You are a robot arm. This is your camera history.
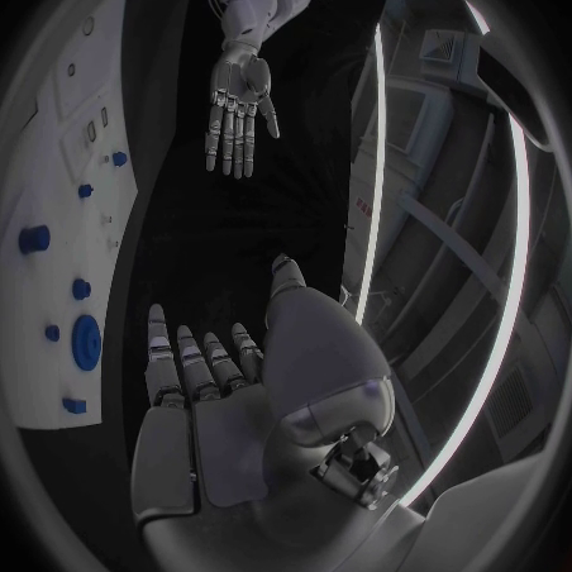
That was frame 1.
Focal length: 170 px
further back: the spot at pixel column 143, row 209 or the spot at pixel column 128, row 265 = spot at pixel column 143, row 209
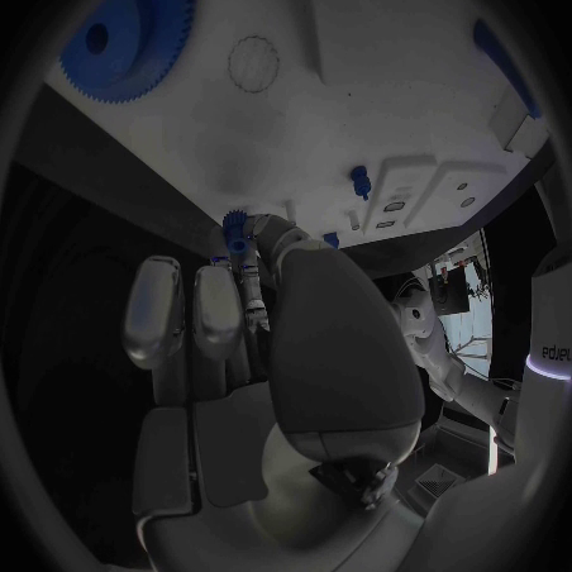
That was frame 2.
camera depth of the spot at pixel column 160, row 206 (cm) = 12.3
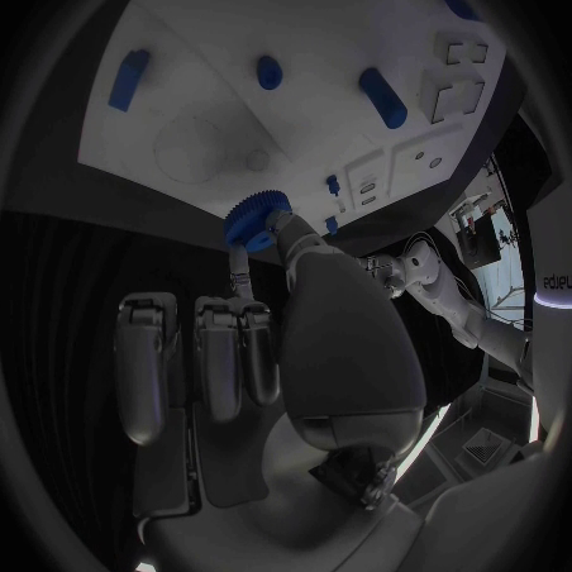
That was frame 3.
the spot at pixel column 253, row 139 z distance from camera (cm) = 12.3
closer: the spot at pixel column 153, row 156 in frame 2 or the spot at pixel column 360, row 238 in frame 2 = spot at pixel column 153, row 156 in frame 2
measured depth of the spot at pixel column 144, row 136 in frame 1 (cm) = 26.2
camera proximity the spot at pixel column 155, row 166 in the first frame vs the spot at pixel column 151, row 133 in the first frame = spot at pixel column 151, row 133 in the first frame
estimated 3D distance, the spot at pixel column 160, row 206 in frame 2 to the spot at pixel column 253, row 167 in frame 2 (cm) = 9.4
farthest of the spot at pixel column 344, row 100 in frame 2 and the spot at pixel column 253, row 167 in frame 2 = spot at pixel column 253, row 167 in frame 2
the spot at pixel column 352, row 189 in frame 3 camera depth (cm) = 21.4
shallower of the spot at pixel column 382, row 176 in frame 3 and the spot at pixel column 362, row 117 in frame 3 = spot at pixel column 362, row 117 in frame 3
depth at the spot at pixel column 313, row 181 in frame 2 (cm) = 13.0
